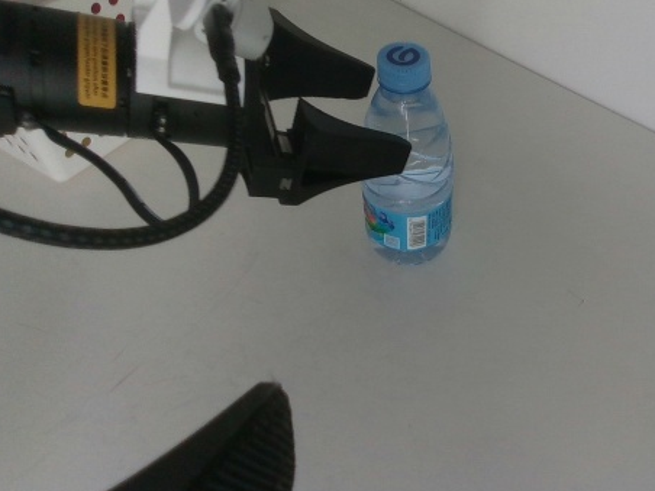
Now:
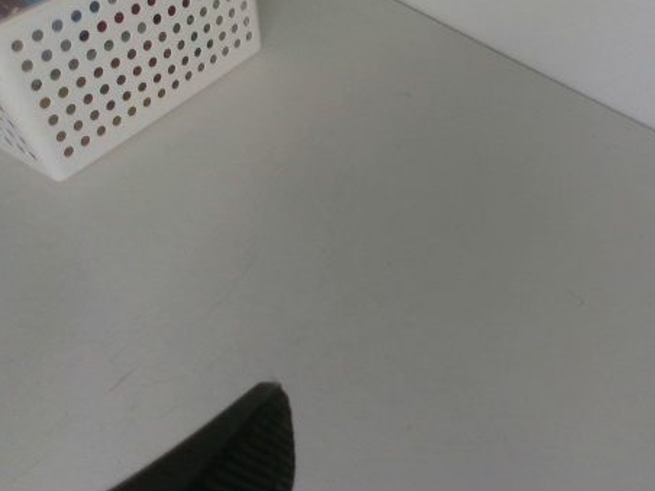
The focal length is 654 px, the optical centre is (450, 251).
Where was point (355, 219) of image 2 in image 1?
[356, 219]
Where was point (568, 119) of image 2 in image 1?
[568, 120]
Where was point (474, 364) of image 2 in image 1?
[475, 363]
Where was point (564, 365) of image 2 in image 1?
[564, 365]
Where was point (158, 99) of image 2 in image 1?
hidden
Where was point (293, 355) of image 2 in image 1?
[293, 355]
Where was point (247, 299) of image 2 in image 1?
[247, 299]
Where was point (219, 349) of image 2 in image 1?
[220, 349]
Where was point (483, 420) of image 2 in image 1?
[483, 420]
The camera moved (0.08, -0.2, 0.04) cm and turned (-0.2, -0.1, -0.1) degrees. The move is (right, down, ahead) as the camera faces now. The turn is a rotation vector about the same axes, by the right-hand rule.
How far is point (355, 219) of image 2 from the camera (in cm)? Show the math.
Match in image 1: (356, 219)
Lens distortion: small
With the camera's turn undone = (356, 219) rotated by (0.2, 0.1, 0.1) degrees = (357, 217)
Parallax in x = 357 - 355 = 2 px, too small to triangulate
Depth by eye: about 53.7 cm
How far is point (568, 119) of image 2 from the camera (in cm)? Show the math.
Match in image 1: (568, 120)
Lens distortion: small
With the camera's turn undone = (568, 120) rotated by (0.2, 0.1, 0.1) degrees = (569, 118)
Parallax in x = 569 - 568 = 1 px, too small to triangulate
Depth by eye: about 63.5 cm
